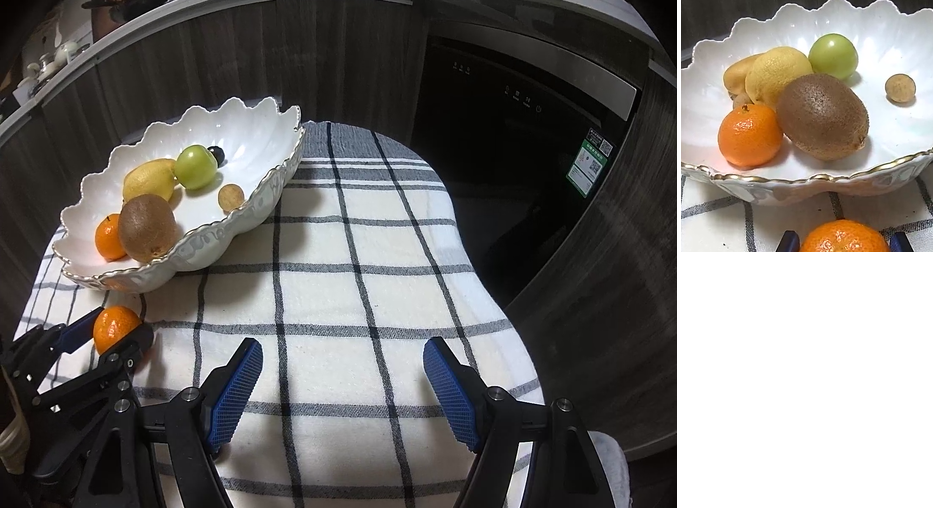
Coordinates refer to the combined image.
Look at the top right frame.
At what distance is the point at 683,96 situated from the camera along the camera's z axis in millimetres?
205

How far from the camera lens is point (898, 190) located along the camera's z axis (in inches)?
5.67

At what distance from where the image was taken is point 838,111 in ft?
0.45

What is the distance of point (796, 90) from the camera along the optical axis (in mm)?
148

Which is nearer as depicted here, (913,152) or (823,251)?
(823,251)

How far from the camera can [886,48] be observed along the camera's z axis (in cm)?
25.8

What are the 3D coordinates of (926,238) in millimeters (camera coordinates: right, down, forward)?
(69, 64, 115)

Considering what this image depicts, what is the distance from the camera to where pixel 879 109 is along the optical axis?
0.655 feet

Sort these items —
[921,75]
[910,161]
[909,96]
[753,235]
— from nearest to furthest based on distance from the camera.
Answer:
[910,161] → [753,235] → [909,96] → [921,75]

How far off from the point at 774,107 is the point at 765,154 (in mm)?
45

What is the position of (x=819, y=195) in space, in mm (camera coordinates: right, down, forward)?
(8, 45, 151)

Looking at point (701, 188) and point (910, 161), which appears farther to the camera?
point (701, 188)

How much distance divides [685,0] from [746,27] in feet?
1.67

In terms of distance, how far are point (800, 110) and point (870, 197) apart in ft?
0.23

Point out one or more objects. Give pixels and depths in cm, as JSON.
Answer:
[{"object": "bowl", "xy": [807, 180], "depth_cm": 9.2}]

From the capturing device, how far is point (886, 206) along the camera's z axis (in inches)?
5.39

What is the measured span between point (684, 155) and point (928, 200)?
0.16 metres

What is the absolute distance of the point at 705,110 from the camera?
0.22 meters
